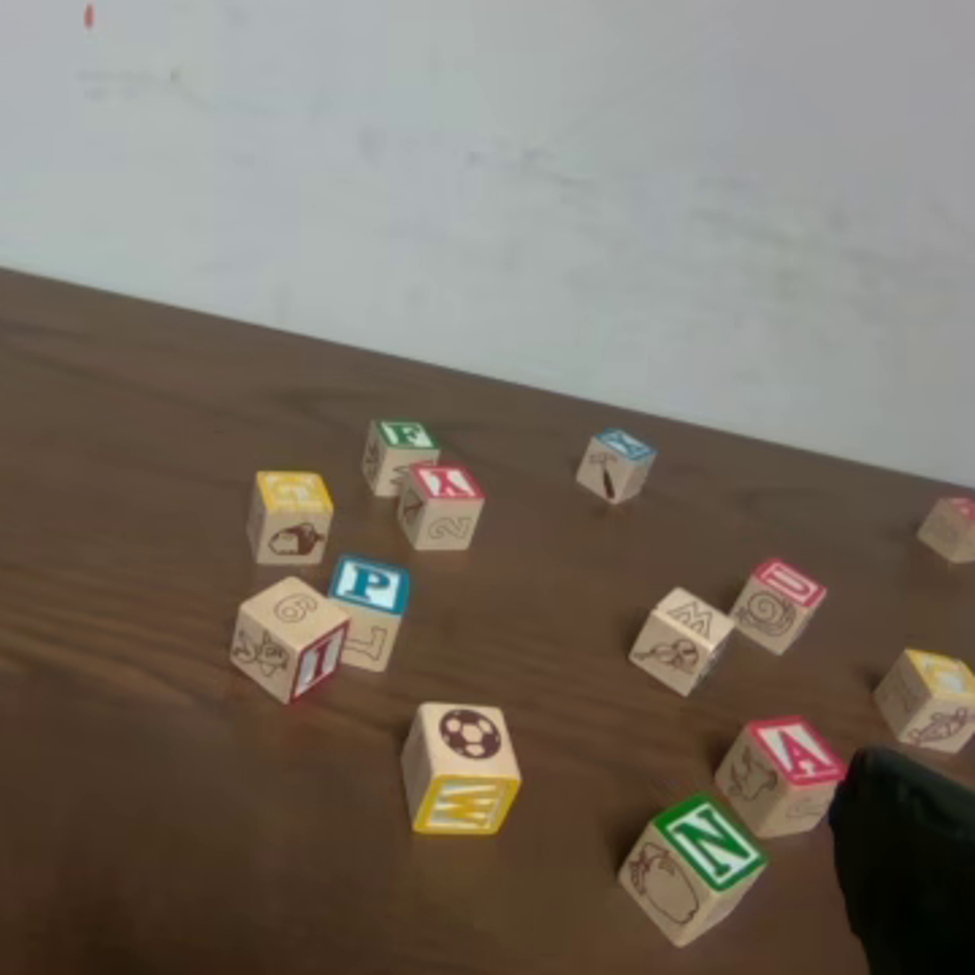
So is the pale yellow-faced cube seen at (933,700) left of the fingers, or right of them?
The pale yellow-faced cube seen at (933,700)? right.
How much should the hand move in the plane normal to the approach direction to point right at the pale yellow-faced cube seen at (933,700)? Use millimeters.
You'd move 230 millimeters to the right and 173 millimeters down.
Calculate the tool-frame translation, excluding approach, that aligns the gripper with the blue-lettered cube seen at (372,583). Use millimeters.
The in-plane displacement from the gripper axis to the blue-lettered cube seen at (372,583) amounts to 8 millimeters to the left and 113 millimeters down.
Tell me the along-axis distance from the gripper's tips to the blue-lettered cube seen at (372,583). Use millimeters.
222 millimeters along the approach axis.
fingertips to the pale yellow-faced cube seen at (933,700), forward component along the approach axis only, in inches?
Approx. 8.8 inches.
